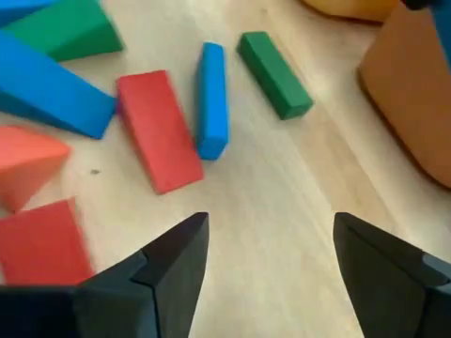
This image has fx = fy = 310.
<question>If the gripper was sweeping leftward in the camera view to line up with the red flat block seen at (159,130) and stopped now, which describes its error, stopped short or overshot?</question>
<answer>Stopped short.</answer>
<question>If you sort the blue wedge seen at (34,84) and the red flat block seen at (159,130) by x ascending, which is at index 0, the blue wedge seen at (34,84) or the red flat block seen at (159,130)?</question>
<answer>The blue wedge.</answer>
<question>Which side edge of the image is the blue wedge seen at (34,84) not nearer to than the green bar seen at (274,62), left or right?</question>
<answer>Right.</answer>
